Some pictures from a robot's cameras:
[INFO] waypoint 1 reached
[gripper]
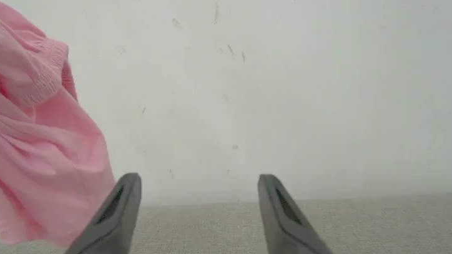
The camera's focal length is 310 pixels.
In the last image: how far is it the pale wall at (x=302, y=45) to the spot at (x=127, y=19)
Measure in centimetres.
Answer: 27.3
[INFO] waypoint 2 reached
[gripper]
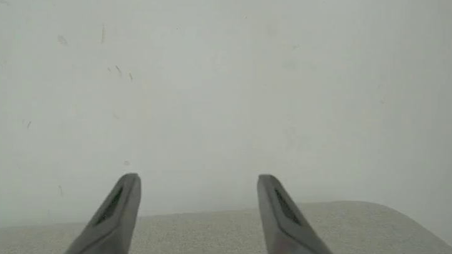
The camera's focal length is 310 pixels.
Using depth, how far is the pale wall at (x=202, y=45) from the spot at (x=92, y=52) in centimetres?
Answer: 17.3
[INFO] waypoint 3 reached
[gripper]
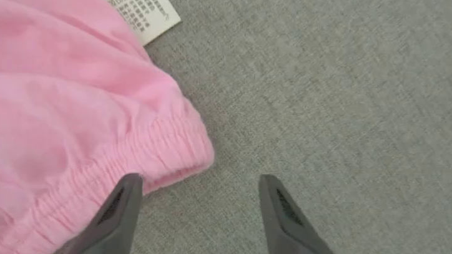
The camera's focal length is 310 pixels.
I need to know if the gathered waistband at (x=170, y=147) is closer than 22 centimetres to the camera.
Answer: yes
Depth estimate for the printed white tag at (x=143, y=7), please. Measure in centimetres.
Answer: 13.3
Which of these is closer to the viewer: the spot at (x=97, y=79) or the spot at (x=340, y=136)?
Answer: spot at (x=97, y=79)
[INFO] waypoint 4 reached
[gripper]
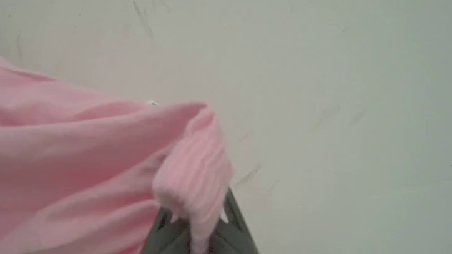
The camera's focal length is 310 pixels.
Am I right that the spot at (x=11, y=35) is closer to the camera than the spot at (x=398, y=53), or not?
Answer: no
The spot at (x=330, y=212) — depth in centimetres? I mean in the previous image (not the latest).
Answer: 15.1
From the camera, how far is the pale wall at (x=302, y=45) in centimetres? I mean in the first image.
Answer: 47.8
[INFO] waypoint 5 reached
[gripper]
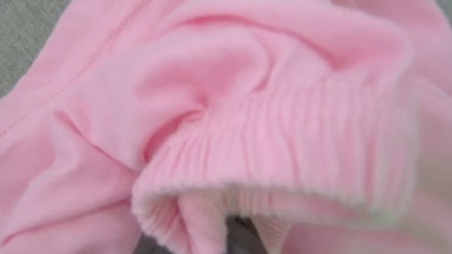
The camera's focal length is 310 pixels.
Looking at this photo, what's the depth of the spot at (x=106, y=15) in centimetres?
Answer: 9.9
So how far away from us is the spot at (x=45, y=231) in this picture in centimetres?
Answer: 7.9
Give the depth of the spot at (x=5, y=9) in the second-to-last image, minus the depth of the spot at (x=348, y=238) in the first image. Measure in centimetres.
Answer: -6.1
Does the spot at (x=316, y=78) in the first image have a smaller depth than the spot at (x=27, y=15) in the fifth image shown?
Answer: no
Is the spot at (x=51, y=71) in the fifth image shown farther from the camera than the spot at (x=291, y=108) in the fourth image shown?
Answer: no
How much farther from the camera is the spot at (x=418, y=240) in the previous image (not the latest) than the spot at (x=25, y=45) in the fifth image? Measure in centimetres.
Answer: 10.9
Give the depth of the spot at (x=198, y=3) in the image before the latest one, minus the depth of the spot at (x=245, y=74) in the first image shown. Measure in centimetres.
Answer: -26.9
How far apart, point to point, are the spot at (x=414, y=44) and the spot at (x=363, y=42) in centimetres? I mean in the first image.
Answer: 7.1
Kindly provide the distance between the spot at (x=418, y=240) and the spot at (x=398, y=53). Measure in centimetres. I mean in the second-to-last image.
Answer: 12.6
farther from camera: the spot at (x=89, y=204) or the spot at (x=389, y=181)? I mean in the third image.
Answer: spot at (x=389, y=181)
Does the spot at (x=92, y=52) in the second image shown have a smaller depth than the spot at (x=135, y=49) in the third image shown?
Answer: no
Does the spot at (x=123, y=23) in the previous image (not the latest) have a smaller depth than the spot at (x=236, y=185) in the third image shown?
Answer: no
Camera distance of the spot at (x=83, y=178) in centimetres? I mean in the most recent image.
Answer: 8.5
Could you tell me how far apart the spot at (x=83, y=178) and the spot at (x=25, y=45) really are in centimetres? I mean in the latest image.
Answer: 5.7
